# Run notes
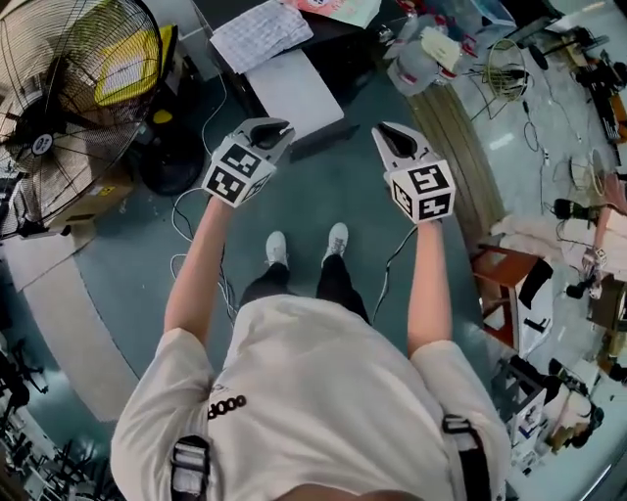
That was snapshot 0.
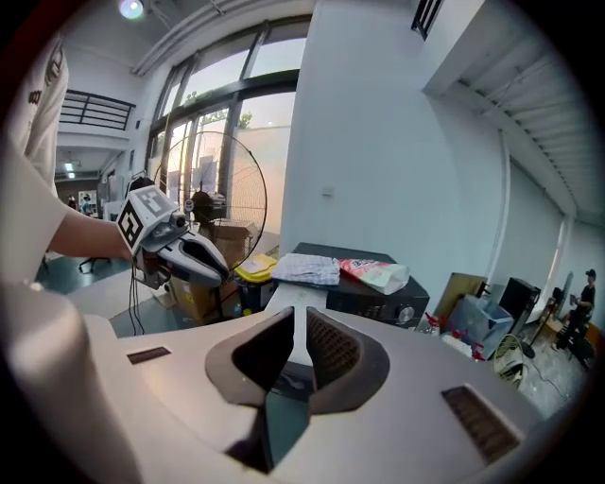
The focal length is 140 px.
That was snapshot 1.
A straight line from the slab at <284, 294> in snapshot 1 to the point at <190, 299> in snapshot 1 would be 1073 mm long.
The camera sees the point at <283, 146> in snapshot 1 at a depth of 1435 mm.
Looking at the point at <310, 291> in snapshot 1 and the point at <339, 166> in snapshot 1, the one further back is the point at <339, 166> in snapshot 1.
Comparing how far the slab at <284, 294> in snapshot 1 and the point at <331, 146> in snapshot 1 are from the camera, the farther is the point at <331, 146> in snapshot 1.
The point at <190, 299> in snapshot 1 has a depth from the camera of 995 mm.
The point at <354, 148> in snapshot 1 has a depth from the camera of 1001 mm.
